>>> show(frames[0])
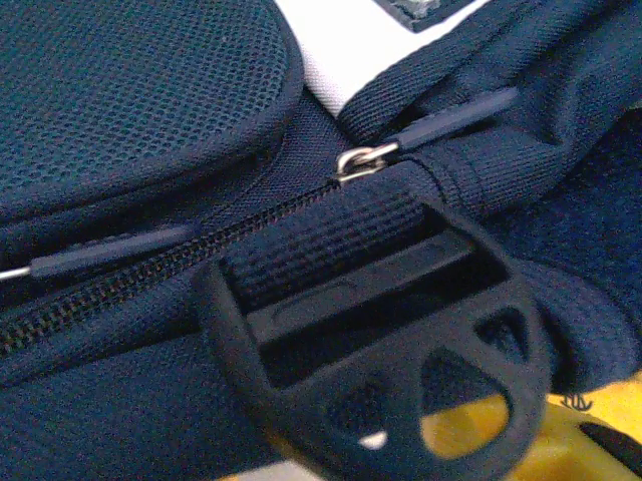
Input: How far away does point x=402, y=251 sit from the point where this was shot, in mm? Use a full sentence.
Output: From the lens, point x=402, y=251 is about 77 mm away.
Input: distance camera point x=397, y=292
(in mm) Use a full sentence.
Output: The camera sees point x=397, y=292 at a depth of 73 mm.
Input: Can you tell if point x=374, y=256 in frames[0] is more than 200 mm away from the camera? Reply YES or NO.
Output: NO
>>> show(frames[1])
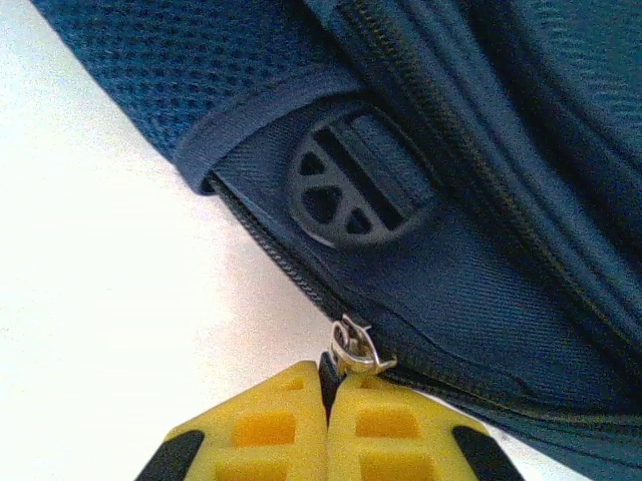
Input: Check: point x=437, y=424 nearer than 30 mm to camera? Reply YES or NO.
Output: NO
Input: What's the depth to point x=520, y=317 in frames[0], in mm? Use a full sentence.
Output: The estimated depth of point x=520, y=317 in frames[0] from the camera is 69 mm.
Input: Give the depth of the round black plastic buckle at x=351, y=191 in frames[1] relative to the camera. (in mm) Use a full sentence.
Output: The z-distance from the camera to the round black plastic buckle at x=351, y=191 in frames[1] is 92 mm.
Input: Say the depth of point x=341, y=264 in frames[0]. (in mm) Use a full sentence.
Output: Relative to the camera, point x=341, y=264 in frames[0] sits at a depth of 78 mm.
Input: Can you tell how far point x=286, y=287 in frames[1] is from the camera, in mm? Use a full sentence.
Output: Point x=286, y=287 in frames[1] appears at a camera distance of 140 mm.
